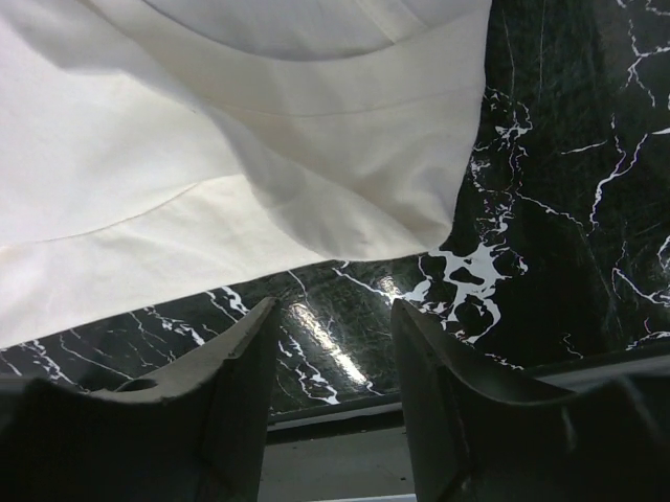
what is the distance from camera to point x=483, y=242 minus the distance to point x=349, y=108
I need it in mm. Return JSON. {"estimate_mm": 34}
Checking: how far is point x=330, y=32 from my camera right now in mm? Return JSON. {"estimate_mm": 143}
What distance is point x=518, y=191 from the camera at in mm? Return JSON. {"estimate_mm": 175}
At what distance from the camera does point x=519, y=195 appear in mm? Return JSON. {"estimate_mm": 176}
